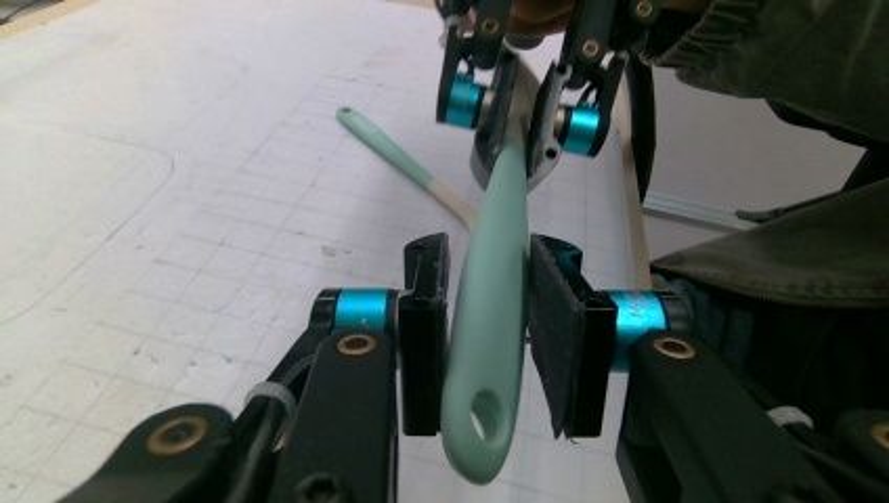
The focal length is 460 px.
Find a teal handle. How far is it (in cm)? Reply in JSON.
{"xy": [483, 382], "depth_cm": 7.8}
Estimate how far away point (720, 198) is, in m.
1.299
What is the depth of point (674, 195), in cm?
128.7
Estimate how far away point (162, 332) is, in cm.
19.7
